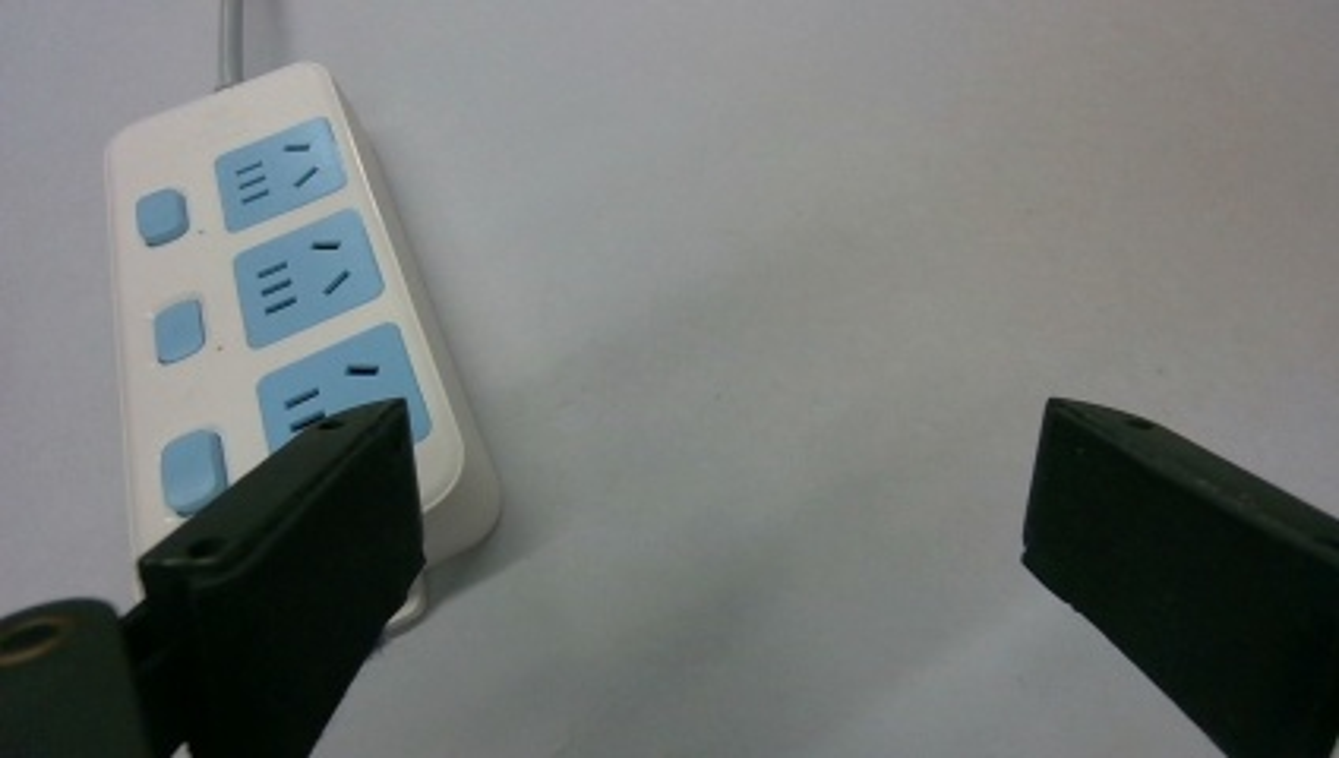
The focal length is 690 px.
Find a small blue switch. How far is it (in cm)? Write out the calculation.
Pixel: (194, 453)
Edge pixels: (161, 479), (223, 467)
Size in pixels = √((223 − 161)² + (479 − 467)²) = 63 px
Actual size ≈ 1.3 cm
Depth = focal length × actual size / size in pixels = 690 × 1.3 / 63 = 14.2 cm
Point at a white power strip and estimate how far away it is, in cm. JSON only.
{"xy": [276, 323], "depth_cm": 16.5}
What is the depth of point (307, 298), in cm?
16.8
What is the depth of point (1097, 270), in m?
0.19
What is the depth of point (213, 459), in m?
0.15
